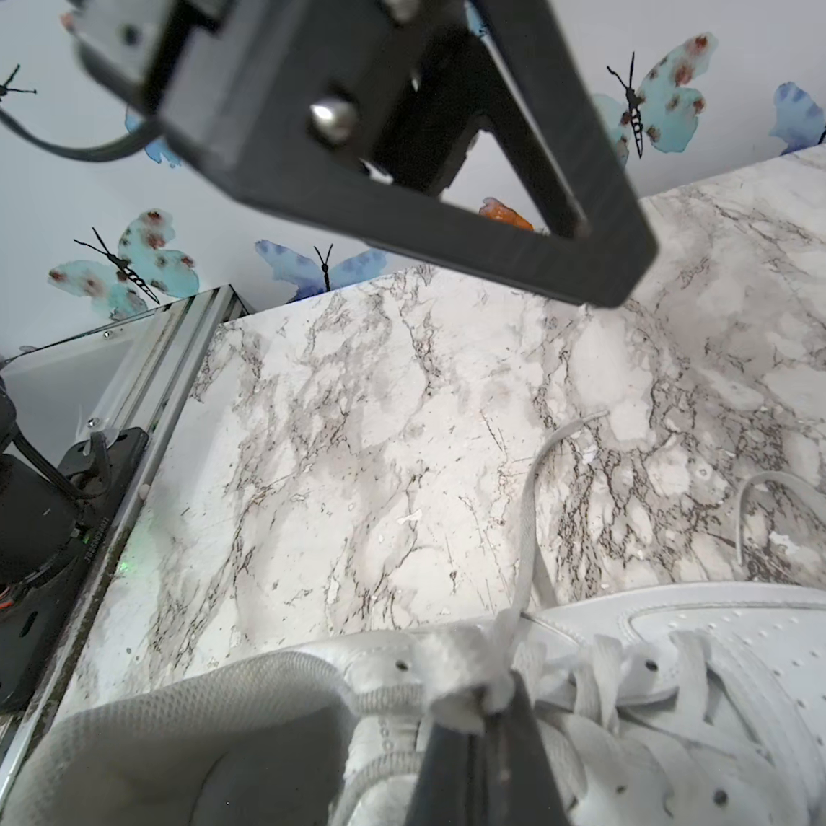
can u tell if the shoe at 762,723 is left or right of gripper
right

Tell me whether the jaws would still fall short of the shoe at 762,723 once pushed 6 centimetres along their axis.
nope

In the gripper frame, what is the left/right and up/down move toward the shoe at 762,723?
8.2 centimetres to the right, then 4.3 centimetres down

